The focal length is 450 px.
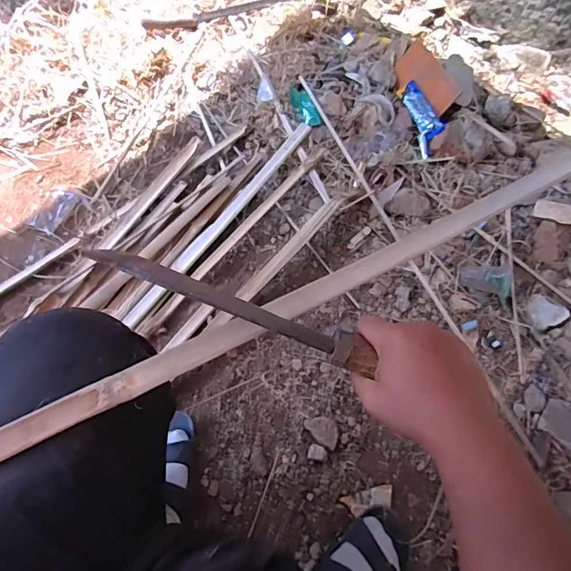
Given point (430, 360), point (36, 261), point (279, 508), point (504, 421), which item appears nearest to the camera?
point (430, 360)

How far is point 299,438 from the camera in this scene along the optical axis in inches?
30.95

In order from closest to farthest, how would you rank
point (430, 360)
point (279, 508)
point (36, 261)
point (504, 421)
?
point (430, 360) → point (279, 508) → point (504, 421) → point (36, 261)

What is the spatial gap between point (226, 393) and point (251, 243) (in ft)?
1.034

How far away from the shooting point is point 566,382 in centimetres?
84.8

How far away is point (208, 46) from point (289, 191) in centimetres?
44.7

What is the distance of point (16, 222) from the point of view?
953 millimetres

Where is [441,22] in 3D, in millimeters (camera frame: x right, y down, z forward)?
(439, -740, 1279)

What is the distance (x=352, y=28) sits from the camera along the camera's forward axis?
1247 mm

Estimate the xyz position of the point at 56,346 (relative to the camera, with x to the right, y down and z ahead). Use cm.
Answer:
(-20.2, 5.4, 40.1)

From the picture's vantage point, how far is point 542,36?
3.983 feet

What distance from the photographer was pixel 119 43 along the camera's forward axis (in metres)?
1.132

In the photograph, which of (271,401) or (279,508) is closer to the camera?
(279,508)

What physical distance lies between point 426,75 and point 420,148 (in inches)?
7.10

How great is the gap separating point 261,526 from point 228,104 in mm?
909

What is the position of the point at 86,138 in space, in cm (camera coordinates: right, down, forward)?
(-46.9, -34.5, 107.0)

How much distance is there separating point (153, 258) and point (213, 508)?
1.513 ft

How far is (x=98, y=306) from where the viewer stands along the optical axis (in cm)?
83.7

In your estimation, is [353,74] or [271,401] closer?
[271,401]

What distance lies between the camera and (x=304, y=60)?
1.109 m

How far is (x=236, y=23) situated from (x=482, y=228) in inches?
31.54

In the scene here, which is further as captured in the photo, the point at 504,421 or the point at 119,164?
the point at 119,164

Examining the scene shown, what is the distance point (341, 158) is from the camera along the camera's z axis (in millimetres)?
1018
